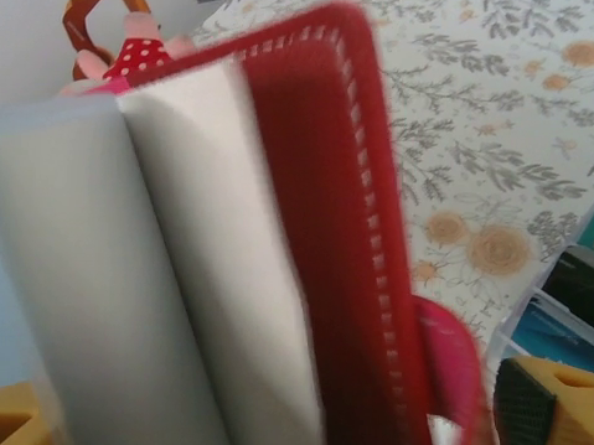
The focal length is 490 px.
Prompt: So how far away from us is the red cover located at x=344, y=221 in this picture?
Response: That's 7.0 cm.

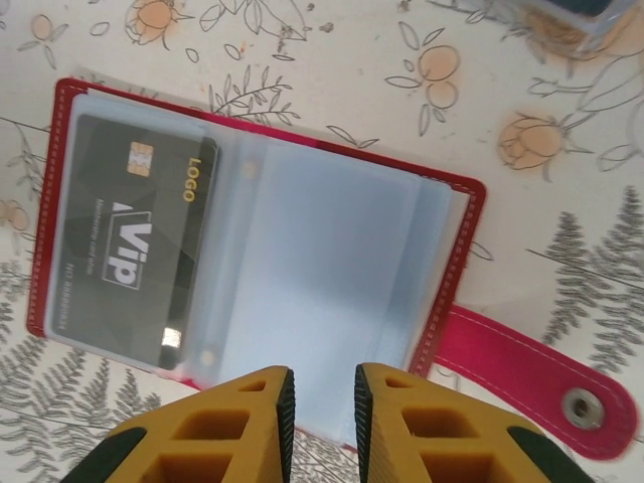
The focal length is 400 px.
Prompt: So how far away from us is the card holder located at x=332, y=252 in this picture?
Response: That's 14.2 cm.

